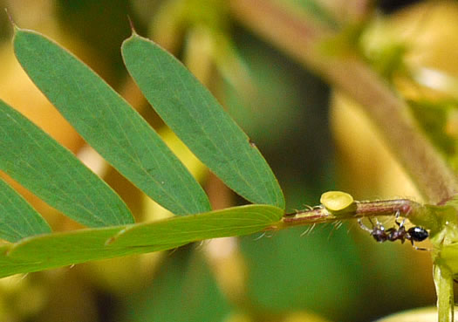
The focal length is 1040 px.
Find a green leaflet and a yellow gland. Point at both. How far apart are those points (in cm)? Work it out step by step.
Green leaflet: at (110, 123), depth ~ 5.2 cm
Yellow gland: at (336, 201), depth ~ 5.0 cm
Offset across the image ~ 1.2 cm
Depth offset = 5.2 - 5.0 = 0.2 cm
Total distance = sqrt(offset across the image**2 + depth offset**2) = sqrt(1.2**2 + 0.2**2) = 1.2 cm
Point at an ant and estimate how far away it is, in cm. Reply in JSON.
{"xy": [396, 232], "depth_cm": 5.6}
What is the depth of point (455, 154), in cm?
6.9
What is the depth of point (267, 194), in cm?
5.2
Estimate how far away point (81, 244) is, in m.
0.046
